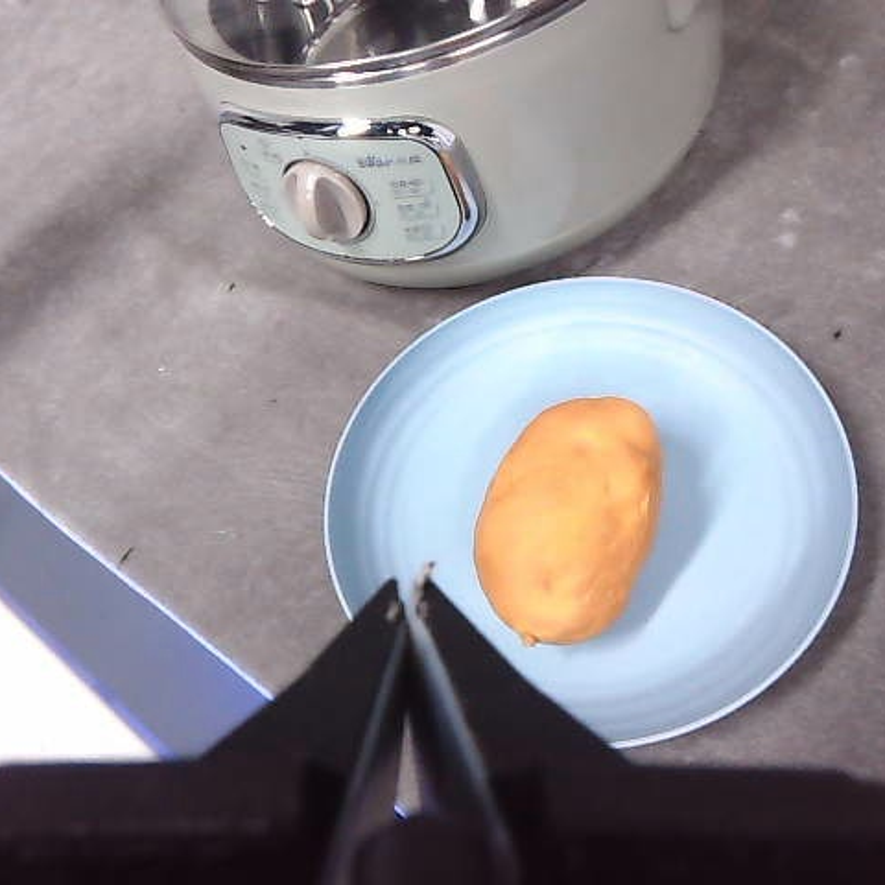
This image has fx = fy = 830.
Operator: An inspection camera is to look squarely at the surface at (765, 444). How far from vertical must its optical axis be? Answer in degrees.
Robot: Roughly 15°
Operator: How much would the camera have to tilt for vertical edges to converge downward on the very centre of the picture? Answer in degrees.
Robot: Roughly 32°
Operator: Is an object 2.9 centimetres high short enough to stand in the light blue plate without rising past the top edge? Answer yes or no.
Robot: No
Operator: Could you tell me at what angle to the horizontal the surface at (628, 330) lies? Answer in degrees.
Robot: Roughly 29°
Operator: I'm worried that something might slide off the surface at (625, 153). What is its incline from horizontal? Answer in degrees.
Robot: Roughly 87°
